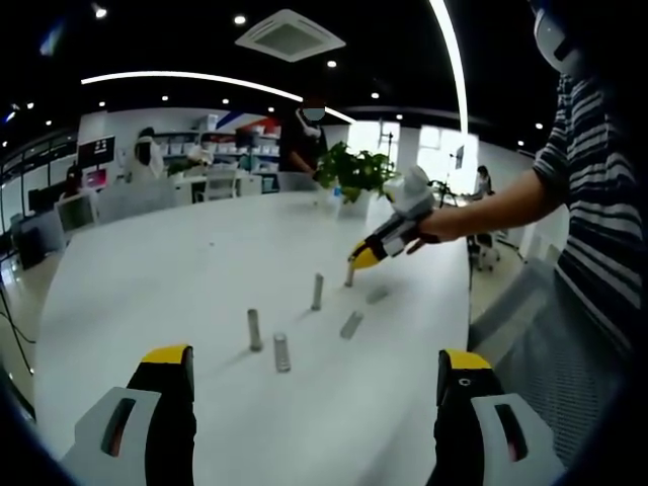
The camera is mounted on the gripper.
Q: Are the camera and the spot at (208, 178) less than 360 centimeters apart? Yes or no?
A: Yes.
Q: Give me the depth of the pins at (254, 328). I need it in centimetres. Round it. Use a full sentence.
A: The pins at (254, 328) have a depth from the camera of 22 centimeters.
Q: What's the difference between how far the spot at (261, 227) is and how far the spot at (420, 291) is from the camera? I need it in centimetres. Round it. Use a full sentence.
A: With the spot at (420, 291) set to zero depth, the spot at (261, 227) sits at 28 centimeters.
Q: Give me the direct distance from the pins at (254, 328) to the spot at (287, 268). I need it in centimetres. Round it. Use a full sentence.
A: The estimated distance from the spot at (287, 268) to the pins at (254, 328) is 22 centimeters.
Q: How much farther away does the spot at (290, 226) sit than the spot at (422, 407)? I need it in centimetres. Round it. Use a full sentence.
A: The distance from the camera to the spot at (290, 226) exceeds that to the spot at (422, 407) by 55 centimeters.
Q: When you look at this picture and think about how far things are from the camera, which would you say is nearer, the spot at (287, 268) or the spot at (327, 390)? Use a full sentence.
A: Weighing the spot at (287, 268) against the spot at (327, 390) for camera distance, the nearer is the spot at (327, 390).
